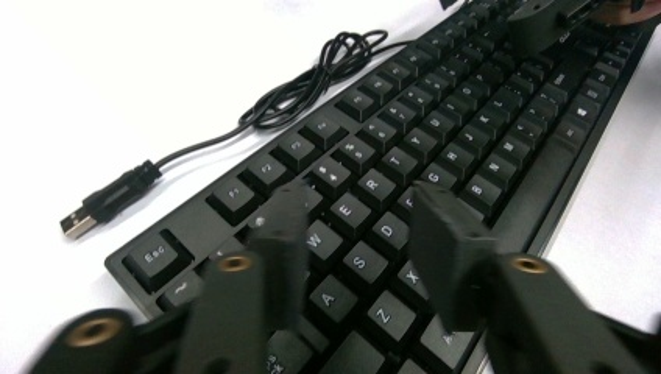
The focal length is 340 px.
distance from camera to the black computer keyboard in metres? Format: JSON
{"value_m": 0.189}

